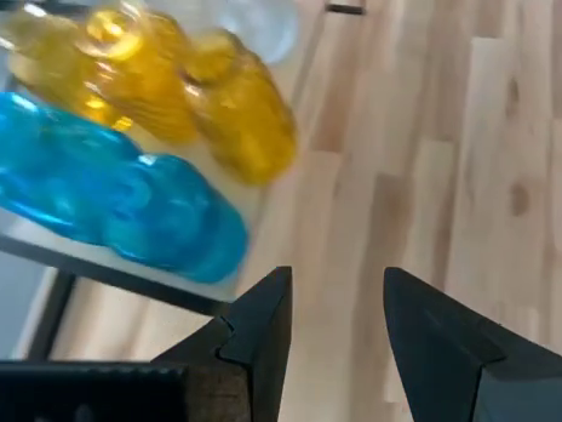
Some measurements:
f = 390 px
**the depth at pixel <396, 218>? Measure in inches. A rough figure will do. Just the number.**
16

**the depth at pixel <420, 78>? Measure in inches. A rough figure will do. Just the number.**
18

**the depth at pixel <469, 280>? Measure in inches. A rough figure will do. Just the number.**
15

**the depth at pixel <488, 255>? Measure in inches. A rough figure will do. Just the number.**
15

